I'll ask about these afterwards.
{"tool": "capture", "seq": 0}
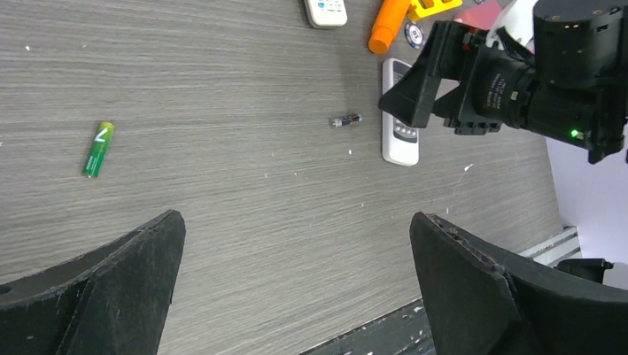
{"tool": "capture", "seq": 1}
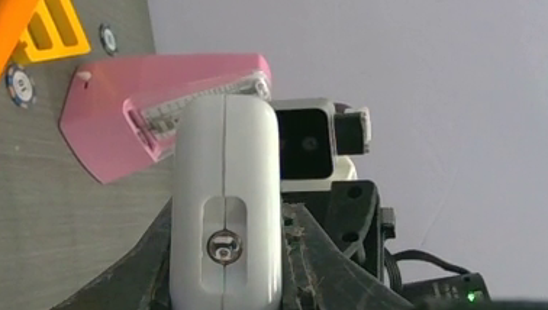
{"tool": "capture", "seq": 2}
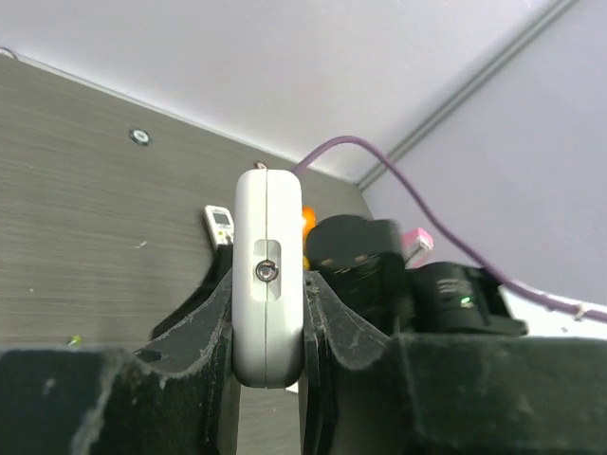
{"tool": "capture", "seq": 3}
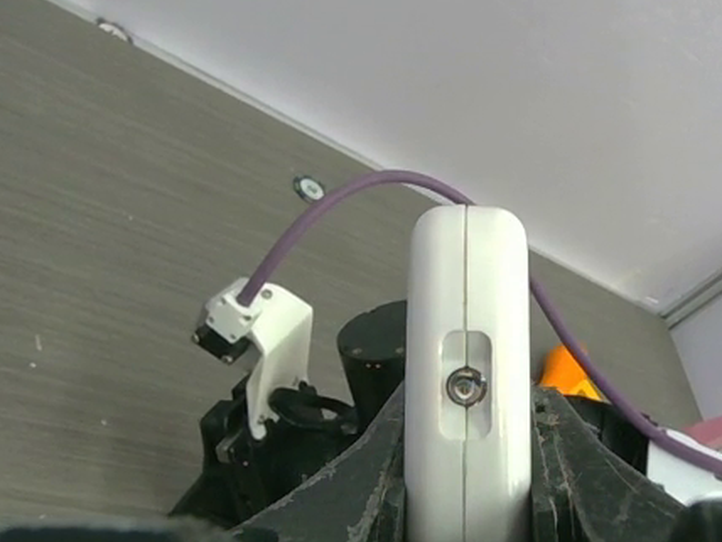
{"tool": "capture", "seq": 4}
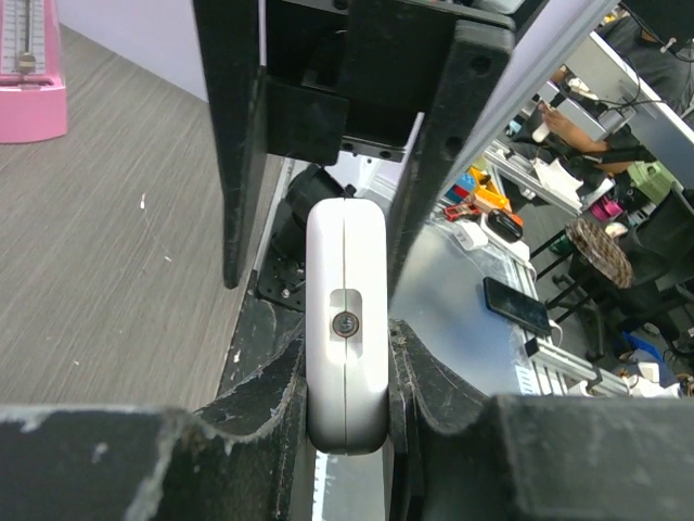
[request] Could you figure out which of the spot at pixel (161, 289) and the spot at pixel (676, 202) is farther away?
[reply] The spot at pixel (676, 202).
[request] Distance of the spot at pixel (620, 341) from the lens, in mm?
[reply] ~2596 mm.
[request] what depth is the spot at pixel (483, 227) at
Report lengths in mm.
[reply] ~1004 mm.
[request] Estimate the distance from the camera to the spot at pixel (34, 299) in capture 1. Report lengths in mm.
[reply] ~499 mm.
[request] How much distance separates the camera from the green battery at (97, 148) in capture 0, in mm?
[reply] ~281 mm.
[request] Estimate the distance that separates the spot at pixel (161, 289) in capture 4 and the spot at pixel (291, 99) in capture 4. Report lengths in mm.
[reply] ~379 mm.
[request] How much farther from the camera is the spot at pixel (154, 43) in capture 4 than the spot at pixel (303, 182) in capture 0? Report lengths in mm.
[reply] 361 mm.
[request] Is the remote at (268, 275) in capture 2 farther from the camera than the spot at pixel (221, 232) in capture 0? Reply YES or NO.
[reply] NO.
